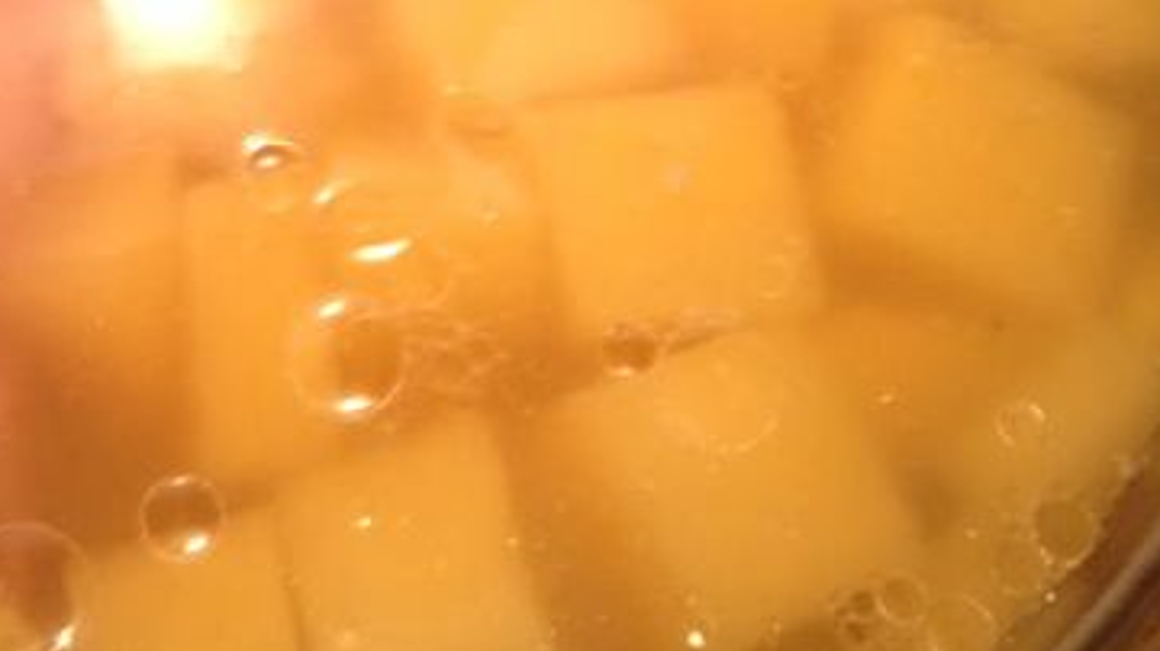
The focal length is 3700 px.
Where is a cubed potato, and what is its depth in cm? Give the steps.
Position in the image: (729, 475)
Edges: (542, 497), (907, 501)
Span in the image = sqrt((907 - 542)^2 + (501 - 497)^2) = 365 px
Actual span: about 3.0 cm
Distance from the camera = focal length * actual span / span in the image = 3700 * 3.0 / 365 = 30.4 cm
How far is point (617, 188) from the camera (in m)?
0.32
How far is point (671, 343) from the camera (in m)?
0.31
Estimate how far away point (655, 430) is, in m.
0.31
